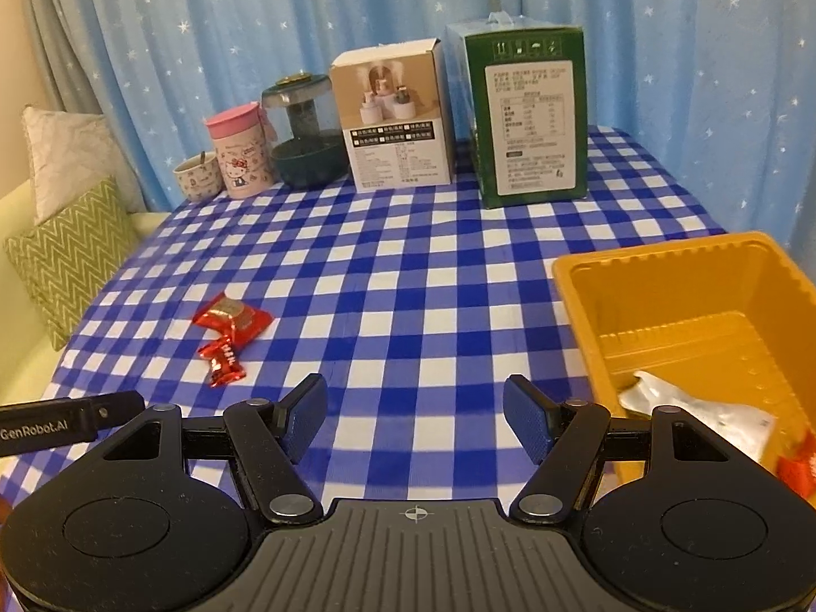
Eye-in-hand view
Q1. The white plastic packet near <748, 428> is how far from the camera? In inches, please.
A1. 7.4 inches

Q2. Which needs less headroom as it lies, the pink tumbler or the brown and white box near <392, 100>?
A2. the pink tumbler

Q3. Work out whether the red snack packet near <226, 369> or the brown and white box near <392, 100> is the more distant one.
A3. the brown and white box

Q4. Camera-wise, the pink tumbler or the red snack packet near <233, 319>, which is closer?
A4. the red snack packet

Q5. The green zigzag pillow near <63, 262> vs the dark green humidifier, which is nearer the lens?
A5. the dark green humidifier

